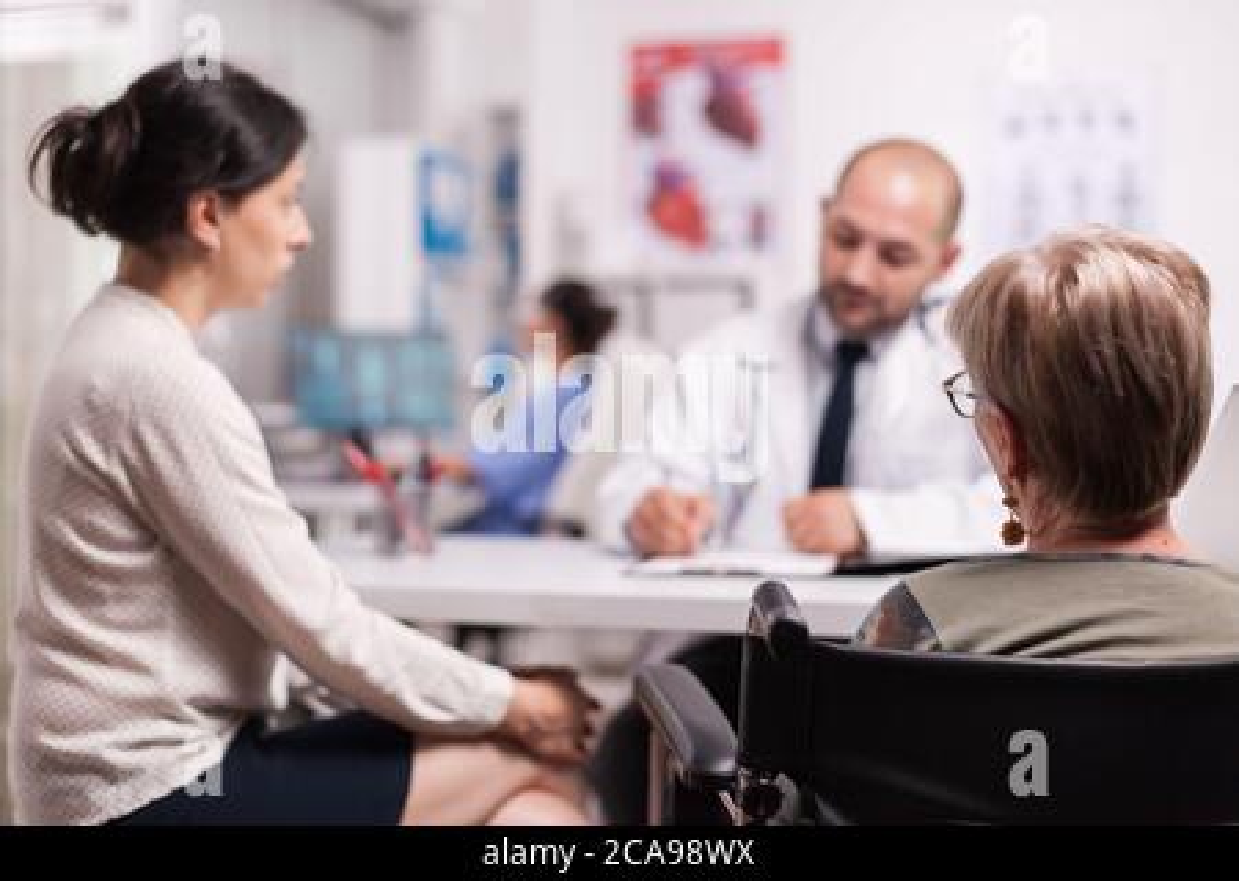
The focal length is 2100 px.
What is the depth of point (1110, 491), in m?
1.924
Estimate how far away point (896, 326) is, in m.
2.921
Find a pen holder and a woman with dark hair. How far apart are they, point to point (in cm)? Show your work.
Pen holder: pixel (406, 518), depth ≈ 281.9 cm
Woman with dark hair: pixel (221, 532), depth ≈ 223.6 cm
Offset across the image ≈ 13.7 cm
Depth offset = 281.9 - 223.6 = 58.3 cm
Straight-line distance = sqrt(offset across the image^2 + depth offset^2) = sqrt(13.7^2 + 58.3^2) = 59.9 cm
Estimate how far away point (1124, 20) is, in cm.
239.5
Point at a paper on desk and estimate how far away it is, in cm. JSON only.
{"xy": [739, 565], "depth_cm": 255.0}
